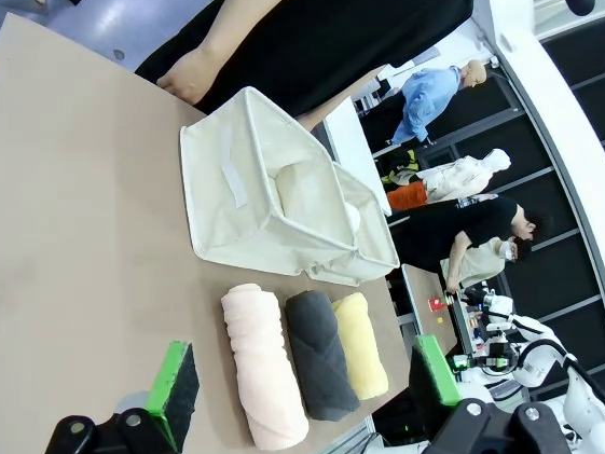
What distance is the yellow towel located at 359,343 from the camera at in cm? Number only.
72.9
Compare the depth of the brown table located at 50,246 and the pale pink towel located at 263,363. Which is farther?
pale pink towel
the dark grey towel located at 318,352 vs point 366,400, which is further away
point 366,400
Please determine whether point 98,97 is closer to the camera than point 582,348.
yes
